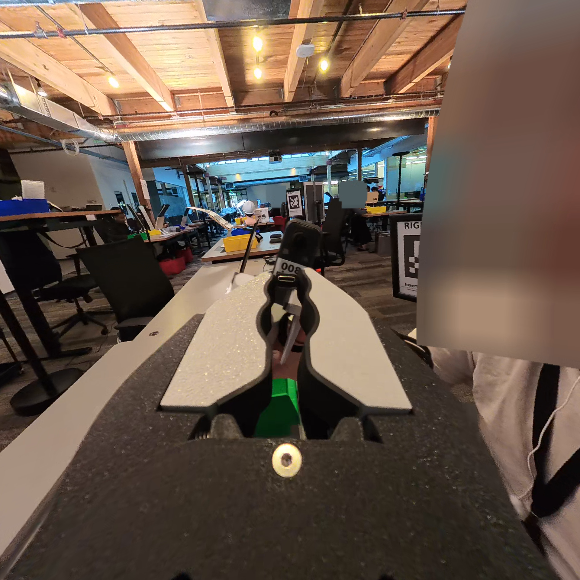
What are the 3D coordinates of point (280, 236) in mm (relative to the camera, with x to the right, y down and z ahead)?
(-103, -586, 2644)

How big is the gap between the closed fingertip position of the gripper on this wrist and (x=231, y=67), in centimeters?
584.4

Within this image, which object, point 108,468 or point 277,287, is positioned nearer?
point 108,468

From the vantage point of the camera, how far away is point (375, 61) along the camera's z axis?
3867 mm

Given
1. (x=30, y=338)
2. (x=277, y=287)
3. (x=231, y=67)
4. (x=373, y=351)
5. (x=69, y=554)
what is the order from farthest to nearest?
(x=231, y=67)
(x=30, y=338)
(x=277, y=287)
(x=373, y=351)
(x=69, y=554)

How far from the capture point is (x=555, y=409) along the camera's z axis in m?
0.263

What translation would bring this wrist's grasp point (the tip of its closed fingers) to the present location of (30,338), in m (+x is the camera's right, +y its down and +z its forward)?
(-2.764, 0.523, 2.453)

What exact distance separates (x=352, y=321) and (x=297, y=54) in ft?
15.438

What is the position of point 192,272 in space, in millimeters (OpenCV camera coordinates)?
(-1830, -325, 4557)

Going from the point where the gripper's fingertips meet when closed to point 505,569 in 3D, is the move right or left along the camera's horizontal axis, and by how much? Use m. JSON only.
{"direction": "right", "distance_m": 0.035}

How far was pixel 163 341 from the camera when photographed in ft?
2.637

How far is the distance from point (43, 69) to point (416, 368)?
581.1 centimetres

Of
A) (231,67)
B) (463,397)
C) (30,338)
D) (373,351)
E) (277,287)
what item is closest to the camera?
(373,351)

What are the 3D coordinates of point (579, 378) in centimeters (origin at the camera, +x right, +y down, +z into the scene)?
(29.4, 9.0, 24.7)

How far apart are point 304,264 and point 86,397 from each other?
25.26 inches

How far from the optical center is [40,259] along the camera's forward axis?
91.93 inches

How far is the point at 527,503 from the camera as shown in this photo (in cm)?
28.5

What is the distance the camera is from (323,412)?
7.1cm

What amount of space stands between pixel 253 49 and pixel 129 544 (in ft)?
18.281

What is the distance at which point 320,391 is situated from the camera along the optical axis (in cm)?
6.9

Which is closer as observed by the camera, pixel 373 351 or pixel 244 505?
pixel 244 505

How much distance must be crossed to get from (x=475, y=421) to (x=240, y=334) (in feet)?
2.053

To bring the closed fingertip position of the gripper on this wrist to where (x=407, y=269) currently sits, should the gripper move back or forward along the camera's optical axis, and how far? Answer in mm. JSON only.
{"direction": "forward", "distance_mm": 712}

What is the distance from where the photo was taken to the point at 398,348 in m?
0.081

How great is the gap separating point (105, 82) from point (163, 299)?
5.483 m

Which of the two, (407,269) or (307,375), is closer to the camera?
(307,375)

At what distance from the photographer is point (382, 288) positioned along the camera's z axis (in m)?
2.955
